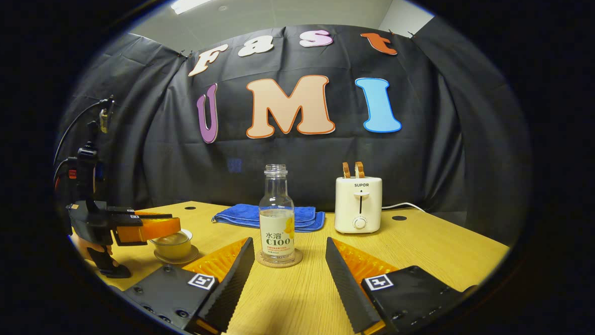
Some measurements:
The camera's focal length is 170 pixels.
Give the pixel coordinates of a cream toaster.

(x=358, y=205)

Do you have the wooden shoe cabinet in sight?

No

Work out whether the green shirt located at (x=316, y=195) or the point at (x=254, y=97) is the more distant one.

Can't see any green shirt

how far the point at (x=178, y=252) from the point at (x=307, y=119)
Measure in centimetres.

About 62.9 cm

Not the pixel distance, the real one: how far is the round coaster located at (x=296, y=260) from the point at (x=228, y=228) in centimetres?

About 27.7 cm

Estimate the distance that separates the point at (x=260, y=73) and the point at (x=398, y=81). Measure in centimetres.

About 65.2 cm

